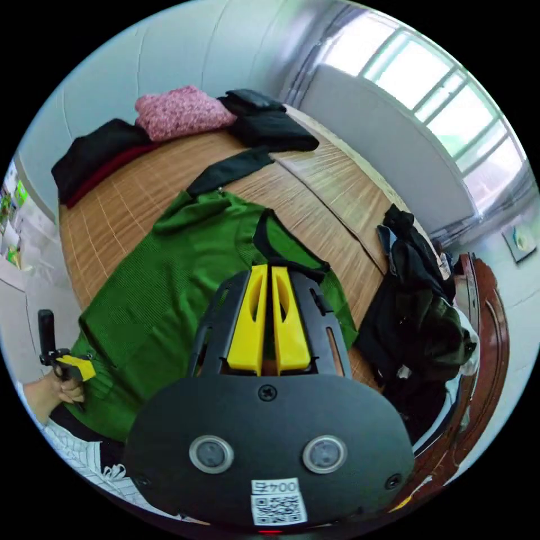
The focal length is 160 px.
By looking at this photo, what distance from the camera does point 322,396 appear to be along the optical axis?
0.043 m

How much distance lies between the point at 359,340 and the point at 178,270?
20.59 inches

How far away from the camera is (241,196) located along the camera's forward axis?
0.437m

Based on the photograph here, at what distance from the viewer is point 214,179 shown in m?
0.401

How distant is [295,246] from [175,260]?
1.024ft

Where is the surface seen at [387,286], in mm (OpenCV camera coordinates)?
(453, 45, 517)

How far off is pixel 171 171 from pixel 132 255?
31.6cm

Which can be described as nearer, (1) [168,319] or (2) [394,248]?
(1) [168,319]

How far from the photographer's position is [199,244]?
344 mm

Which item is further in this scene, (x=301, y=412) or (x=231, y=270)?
(x=231, y=270)

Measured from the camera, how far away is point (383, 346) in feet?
1.359

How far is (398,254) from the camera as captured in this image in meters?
0.535

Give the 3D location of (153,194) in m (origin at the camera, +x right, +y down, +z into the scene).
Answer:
(-0.352, -0.238, 0.354)

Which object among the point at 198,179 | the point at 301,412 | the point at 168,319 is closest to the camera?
the point at 301,412

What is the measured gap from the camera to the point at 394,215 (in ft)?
2.228

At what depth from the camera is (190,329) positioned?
0.936ft

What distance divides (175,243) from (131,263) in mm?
119

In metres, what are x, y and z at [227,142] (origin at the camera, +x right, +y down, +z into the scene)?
(-0.191, -0.567, 0.515)

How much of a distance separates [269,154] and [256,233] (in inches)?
16.65

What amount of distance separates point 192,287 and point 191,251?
0.278 feet

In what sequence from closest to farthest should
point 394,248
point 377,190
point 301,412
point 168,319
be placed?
point 301,412 < point 168,319 < point 394,248 < point 377,190

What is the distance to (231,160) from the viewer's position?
44.9 centimetres

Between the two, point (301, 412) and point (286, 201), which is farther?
point (286, 201)
